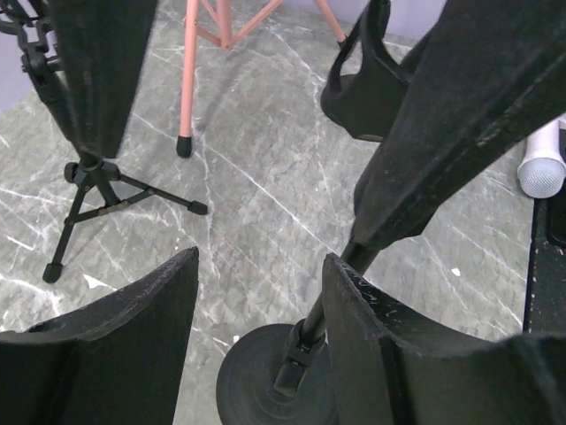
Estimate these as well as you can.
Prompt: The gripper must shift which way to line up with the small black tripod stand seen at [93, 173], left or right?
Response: Left!

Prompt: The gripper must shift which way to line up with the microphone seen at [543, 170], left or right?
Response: Right!

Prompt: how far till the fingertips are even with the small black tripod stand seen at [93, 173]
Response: 18.3 cm from the fingertips.

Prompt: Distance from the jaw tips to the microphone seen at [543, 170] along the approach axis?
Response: I'd say 24.4 cm.

